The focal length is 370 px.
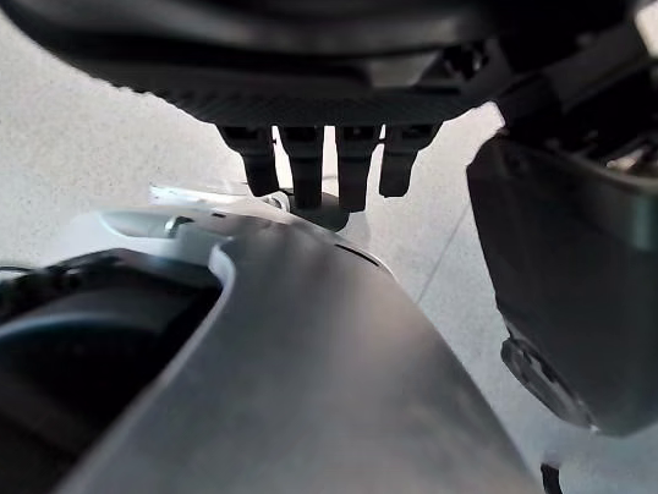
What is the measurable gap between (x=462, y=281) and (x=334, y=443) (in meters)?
0.55

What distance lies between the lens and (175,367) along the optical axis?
61 millimetres

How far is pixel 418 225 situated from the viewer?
1.921ft

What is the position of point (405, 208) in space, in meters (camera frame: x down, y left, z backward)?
(-0.065, -0.125, -0.590)

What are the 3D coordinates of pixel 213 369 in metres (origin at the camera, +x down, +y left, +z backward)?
(0.021, 0.020, -0.064)

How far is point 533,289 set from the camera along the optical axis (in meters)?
0.06

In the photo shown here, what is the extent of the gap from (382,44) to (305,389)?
2.28 inches

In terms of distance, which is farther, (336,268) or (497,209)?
(336,268)

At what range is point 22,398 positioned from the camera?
52 mm

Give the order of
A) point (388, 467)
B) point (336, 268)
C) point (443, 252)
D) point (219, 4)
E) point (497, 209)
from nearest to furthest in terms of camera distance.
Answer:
point (219, 4) → point (497, 209) → point (388, 467) → point (336, 268) → point (443, 252)

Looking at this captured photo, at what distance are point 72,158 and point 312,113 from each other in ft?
2.00

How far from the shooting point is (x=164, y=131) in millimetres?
539

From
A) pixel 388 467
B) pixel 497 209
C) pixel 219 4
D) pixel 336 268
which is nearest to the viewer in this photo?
pixel 219 4

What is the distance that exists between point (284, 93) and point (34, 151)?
651 millimetres

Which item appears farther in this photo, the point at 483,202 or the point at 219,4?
the point at 483,202

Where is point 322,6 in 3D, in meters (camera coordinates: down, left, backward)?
(-0.025, 0.001, -0.039)

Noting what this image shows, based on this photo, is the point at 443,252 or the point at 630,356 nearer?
the point at 630,356

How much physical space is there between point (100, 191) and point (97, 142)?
71mm

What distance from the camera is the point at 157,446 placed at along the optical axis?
0.164 ft

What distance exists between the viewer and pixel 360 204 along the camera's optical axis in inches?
6.60

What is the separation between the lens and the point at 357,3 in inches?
1.51

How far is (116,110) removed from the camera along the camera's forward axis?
1.777ft

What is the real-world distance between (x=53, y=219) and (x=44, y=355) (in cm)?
60.0
